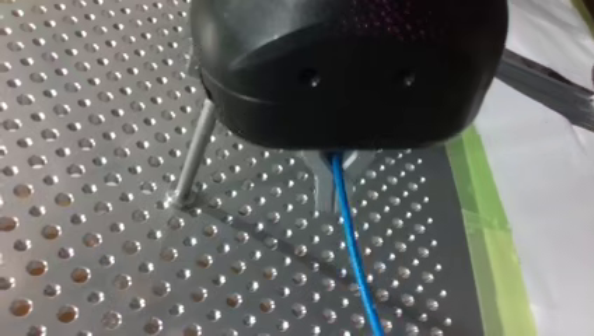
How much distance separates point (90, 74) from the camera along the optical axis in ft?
0.932

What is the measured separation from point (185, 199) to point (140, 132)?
0.189ft

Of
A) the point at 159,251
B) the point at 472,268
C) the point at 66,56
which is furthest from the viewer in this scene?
the point at 472,268

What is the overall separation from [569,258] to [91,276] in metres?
0.391

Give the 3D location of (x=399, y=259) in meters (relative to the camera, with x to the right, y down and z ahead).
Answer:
(0.071, 0.057, 0.307)

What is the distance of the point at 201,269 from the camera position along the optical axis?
9.61 inches

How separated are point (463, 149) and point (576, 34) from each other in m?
0.504

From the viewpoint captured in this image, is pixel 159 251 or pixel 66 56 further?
pixel 66 56

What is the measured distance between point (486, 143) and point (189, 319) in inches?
13.38

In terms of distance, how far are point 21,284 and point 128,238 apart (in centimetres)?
5.3

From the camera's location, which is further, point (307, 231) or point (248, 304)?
point (307, 231)

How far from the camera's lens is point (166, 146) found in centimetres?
27.8

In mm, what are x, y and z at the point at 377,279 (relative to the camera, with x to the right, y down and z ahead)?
(52, 67, 290)

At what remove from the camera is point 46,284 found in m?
0.209

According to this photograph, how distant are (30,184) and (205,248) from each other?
0.100 meters

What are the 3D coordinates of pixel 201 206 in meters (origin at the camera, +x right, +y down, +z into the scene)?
(-0.063, 0.016, 0.266)

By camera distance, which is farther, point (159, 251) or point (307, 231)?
point (307, 231)

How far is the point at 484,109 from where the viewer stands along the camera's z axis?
0.463 meters

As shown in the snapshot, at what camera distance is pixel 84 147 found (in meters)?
0.263

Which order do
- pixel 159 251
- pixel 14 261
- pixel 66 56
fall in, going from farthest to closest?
pixel 66 56 → pixel 159 251 → pixel 14 261

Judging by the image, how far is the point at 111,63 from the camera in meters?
0.296

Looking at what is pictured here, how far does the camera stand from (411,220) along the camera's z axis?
13.06 inches

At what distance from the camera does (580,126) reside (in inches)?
21.53
